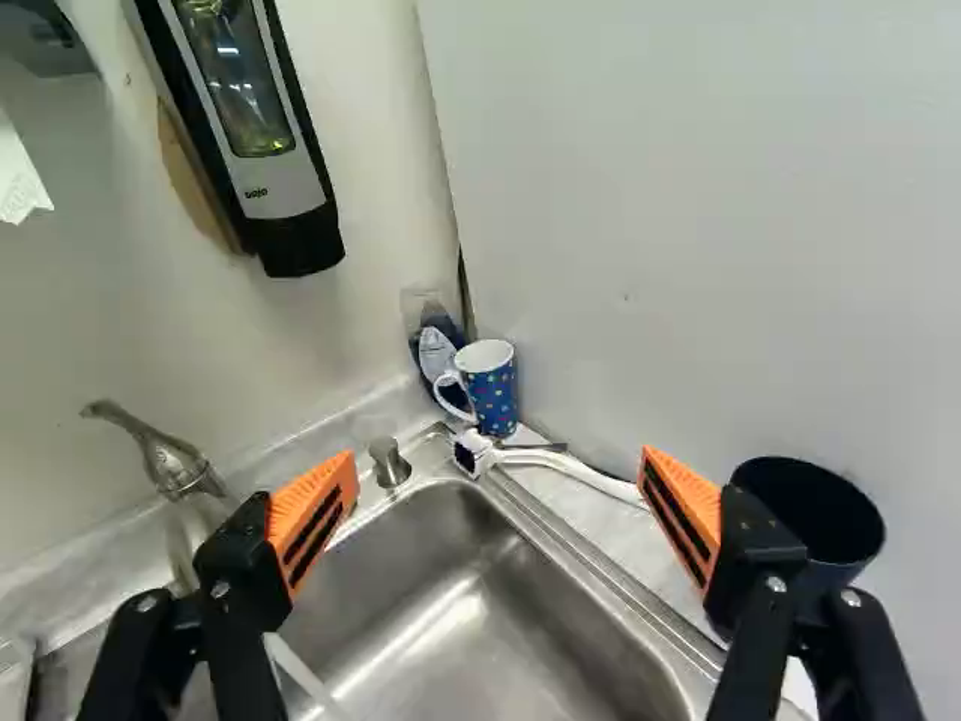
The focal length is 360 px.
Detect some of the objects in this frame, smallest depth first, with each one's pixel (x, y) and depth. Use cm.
- black cup: [841, 529], 25.4 cm
- metal faucet: [198, 497], 28.6 cm
- soap dispenser: [224, 72], 29.1 cm
- blue patterned mug: [487, 370], 49.1 cm
- white dish brush: [475, 454], 49.4 cm
- metal faucet: [391, 469], 52.2 cm
- blue plastic bottle: [434, 337], 54.1 cm
- stainless steel sink: [445, 597], 56.4 cm

